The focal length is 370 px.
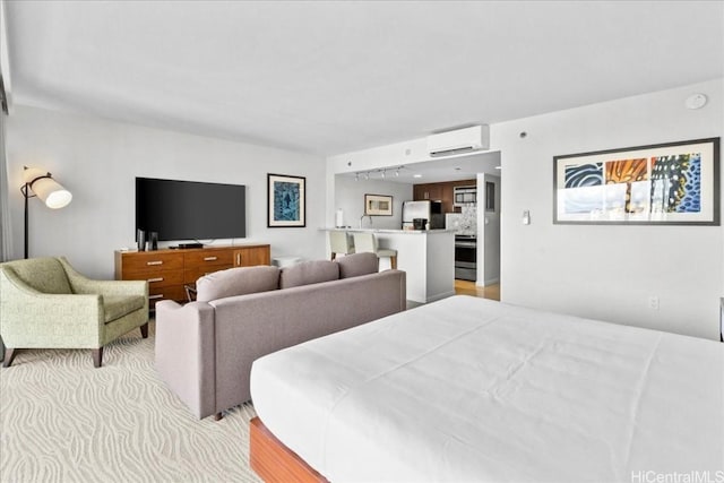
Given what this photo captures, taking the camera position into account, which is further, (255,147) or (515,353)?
(255,147)

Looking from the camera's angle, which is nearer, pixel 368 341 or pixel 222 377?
pixel 368 341

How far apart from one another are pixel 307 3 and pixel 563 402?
226 centimetres

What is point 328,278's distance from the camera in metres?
2.89

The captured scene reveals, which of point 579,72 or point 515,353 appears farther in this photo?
point 579,72

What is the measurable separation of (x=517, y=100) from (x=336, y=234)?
352cm

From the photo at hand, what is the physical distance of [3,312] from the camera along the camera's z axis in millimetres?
2863

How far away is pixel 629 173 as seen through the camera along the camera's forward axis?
140 inches

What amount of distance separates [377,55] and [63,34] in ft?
6.81

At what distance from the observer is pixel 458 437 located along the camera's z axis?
3.28 ft

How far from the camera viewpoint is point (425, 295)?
532 centimetres

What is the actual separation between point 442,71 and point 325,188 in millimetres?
4142

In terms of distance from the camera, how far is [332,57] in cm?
269

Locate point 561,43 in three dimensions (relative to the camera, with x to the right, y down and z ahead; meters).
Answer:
(1.36, -1.35, 2.48)

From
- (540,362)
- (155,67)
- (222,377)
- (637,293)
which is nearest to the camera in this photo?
(540,362)

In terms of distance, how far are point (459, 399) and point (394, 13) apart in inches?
81.7

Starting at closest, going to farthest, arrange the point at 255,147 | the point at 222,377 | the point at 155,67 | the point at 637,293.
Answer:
the point at 222,377
the point at 155,67
the point at 637,293
the point at 255,147

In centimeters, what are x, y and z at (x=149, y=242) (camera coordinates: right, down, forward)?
(-266, 1, 457)

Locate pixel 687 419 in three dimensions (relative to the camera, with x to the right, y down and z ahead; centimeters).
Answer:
(96, 52, 107)

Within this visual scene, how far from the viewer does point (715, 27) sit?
7.48ft

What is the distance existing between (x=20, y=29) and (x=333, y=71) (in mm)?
2044

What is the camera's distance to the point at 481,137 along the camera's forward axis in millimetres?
4461

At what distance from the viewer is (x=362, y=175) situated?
701 cm
